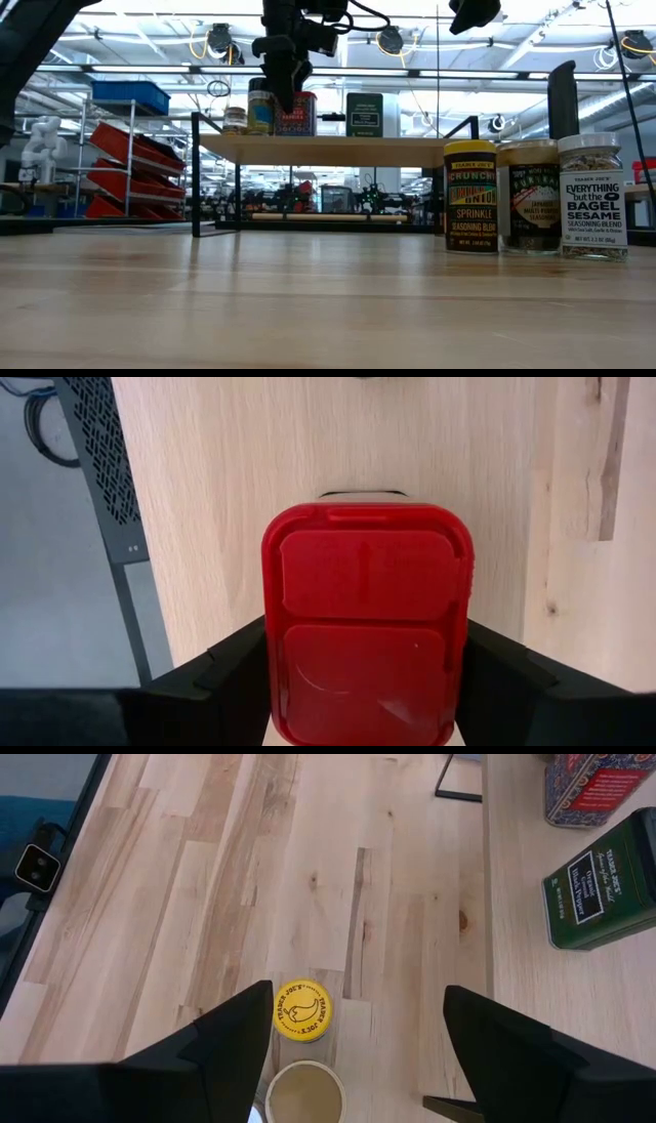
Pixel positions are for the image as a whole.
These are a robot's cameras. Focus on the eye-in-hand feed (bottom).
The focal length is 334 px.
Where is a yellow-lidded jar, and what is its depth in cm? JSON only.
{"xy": [302, 1011], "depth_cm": 25.9}
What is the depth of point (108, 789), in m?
0.453
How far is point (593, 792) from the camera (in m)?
0.238
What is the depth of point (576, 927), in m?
0.218
